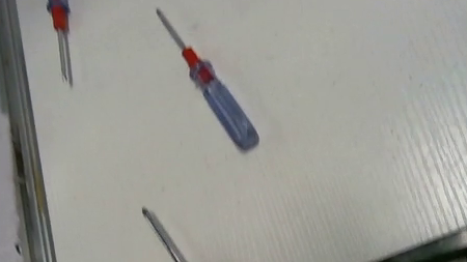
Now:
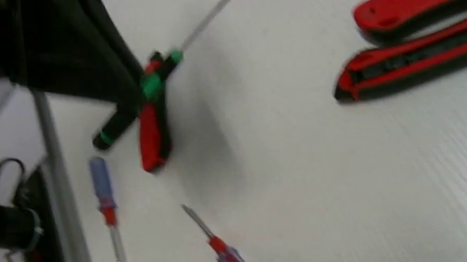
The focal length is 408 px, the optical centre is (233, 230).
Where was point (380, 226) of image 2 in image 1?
[389, 54]
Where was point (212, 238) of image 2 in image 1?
[185, 49]
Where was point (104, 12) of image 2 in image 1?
out of view
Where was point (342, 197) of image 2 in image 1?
[353, 18]
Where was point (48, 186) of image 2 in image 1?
out of view
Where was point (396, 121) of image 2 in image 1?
out of view
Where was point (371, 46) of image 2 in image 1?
out of view
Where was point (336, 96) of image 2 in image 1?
out of view
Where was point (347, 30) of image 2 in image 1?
out of view
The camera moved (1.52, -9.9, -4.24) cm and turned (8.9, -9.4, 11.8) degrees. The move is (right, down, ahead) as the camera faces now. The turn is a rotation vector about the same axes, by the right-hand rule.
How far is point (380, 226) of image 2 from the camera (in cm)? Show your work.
Same point in image 1: (389, 54)
Lens distortion: small
With the camera's turn undone = (389, 54) rotated by (-8.9, 9.4, -11.8) degrees = (424, 81)
Parallax in y = 81 − 226 = -145 px
Pixels from centre = 81 − 230 = -149 px
Depth = (focal length × move down − pixels from centre × move ahead) ÷ parallax = (408 × (-9.9) − (-149) × (-4.24)) ÷ (-145) = (-4039.2 − 631.76) ÷ (-145) = -4670.96 ÷ (-145) = 32.2 cm
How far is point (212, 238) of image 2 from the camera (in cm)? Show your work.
Same point in image 1: (185, 49)
Lens distortion: small
With the camera's turn undone = (185, 49) rotated by (-8.9, 9.4, -11.8) degrees = (225, 128)
Parallax in y = 128 − 238 = -110 px
Pixels from centre = 128 − 230 = -102 px
Depth = (focal length × move down − pixels from centre × move ahead) ÷ parallax = (408 × (-9.9) − (-102) × (-4.24)) ÷ (-110) = (-4039.2 − 432.48) ÷ (-110) = -4471.68 ÷ (-110) = 40.7 cm
